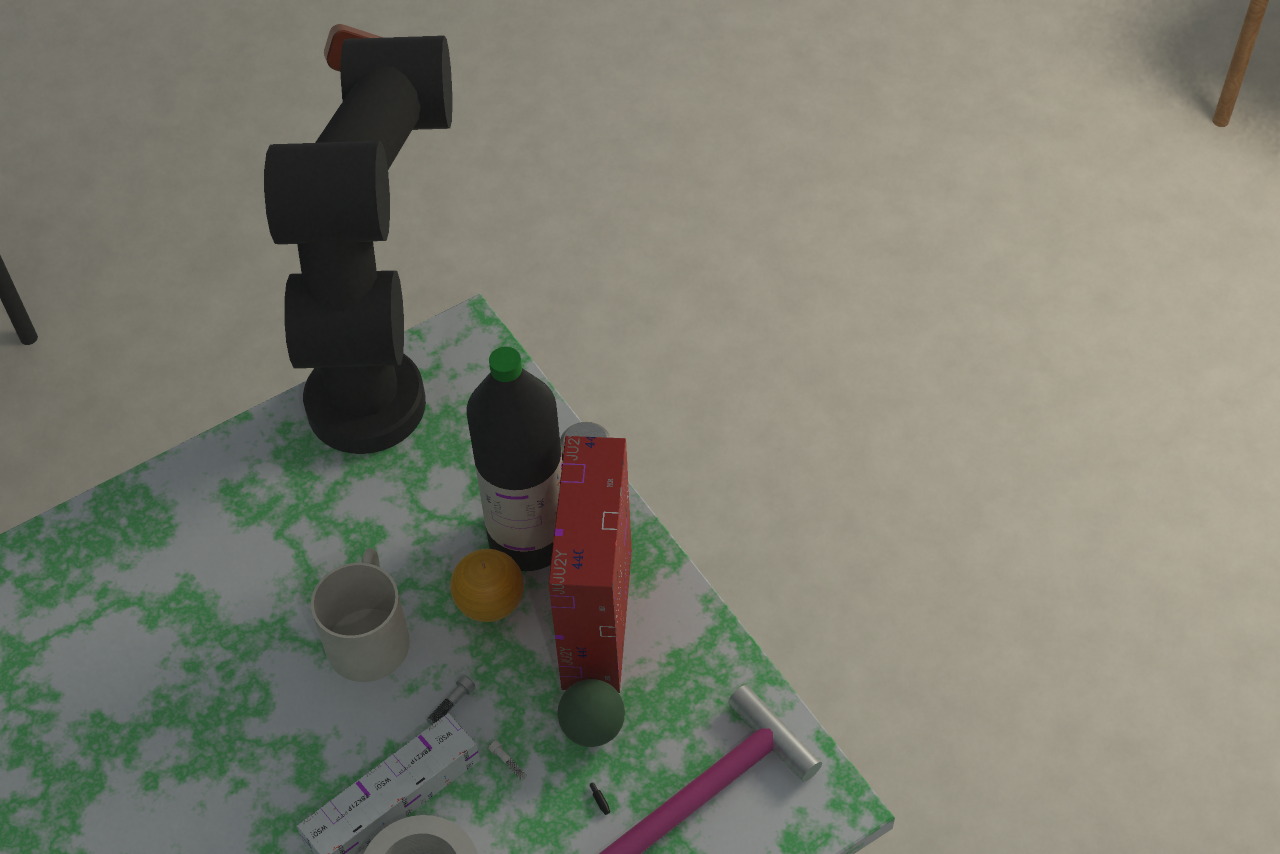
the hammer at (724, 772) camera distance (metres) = 1.80
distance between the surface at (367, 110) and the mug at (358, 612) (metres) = 0.53
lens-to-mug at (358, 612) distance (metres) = 1.93
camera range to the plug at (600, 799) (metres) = 1.80
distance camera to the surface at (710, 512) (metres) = 2.76
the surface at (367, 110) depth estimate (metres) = 1.94
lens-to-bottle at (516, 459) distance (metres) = 1.79
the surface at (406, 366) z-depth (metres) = 2.08
